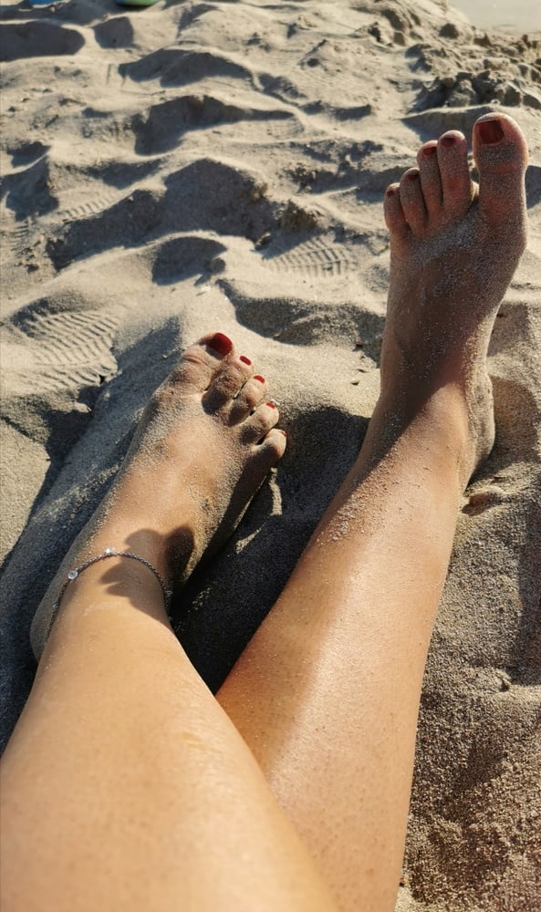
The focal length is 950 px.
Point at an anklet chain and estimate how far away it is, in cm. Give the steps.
Pixel: (104, 558)
Endpoints: (62, 584), (155, 568)
Apparent size = √((155 − 62)² + (584 − 568)²) = 94 px
Real size ≈ 6.5 cm
Distance = focal length × real size ÷ apparent size = 950 × 6.5 ÷ 94 = 65.7 cm
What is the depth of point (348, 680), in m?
0.572
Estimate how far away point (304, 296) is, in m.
0.886
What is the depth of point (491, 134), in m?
0.754
